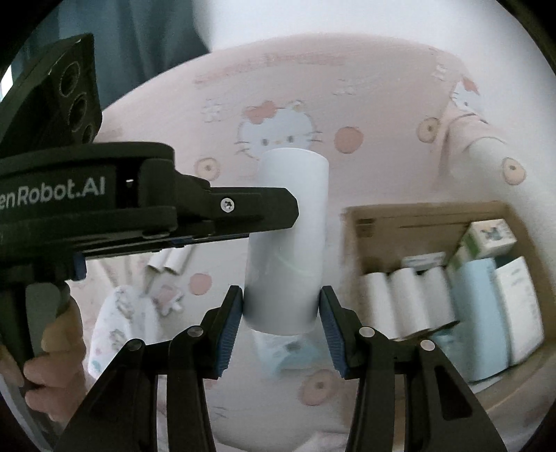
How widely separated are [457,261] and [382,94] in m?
0.402

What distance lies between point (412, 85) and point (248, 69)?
1.291ft

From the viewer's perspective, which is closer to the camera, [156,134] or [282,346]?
[282,346]

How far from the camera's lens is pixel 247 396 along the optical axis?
0.869 feet

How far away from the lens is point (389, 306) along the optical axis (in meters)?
0.262

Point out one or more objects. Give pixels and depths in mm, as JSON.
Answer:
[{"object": "pink cartoon-cat cloth", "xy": [348, 104], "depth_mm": 415}]

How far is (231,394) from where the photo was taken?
0.269m

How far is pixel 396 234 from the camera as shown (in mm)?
269

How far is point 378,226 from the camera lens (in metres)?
0.265

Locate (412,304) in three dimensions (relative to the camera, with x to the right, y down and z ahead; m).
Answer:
(0.210, 0.113, 0.274)

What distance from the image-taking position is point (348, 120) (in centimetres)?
43.7

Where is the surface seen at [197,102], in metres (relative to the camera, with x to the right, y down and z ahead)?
(-0.189, -0.302, 0.404)

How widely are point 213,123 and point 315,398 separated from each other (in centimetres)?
57.2

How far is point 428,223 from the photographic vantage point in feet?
0.816

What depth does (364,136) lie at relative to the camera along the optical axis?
1.492ft

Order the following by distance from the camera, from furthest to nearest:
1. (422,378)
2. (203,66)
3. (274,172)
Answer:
(203,66)
(274,172)
(422,378)

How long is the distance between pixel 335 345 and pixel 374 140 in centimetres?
51.1

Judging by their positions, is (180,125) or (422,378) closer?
(422,378)
